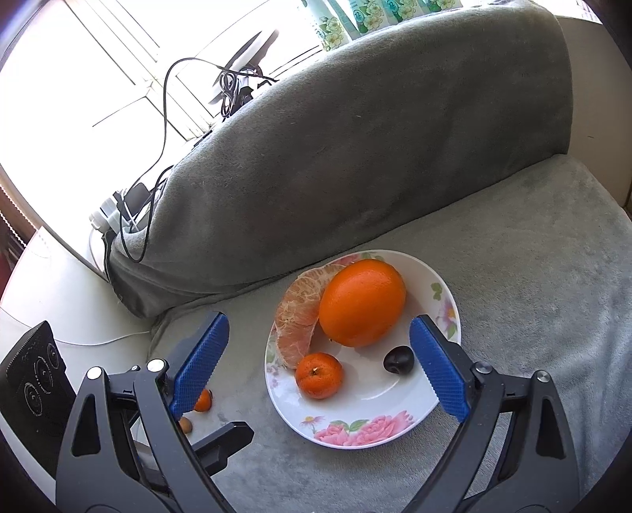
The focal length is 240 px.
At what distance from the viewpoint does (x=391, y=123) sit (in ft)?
0.597

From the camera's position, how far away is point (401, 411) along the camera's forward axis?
0.447ft

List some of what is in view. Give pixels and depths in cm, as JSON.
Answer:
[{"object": "plate", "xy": [395, 434], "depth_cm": 12.0}]

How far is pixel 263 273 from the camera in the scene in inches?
12.78

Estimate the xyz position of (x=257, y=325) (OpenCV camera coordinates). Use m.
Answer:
(-0.078, 0.099, 0.301)

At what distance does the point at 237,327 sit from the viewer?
31.9 cm

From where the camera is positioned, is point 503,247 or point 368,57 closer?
point 368,57

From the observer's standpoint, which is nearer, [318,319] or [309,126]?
[309,126]

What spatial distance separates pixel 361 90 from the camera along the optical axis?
0.530ft

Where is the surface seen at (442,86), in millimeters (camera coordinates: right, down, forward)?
(105, -137, 150)

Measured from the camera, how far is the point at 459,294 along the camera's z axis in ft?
0.604

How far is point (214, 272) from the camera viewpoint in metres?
0.317

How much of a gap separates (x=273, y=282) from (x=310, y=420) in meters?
0.204

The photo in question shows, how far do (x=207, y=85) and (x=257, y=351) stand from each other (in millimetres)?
1030

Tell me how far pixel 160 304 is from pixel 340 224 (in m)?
0.394

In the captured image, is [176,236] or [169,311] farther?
[169,311]

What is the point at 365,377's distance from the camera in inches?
7.24

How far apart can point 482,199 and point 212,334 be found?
0.276 meters
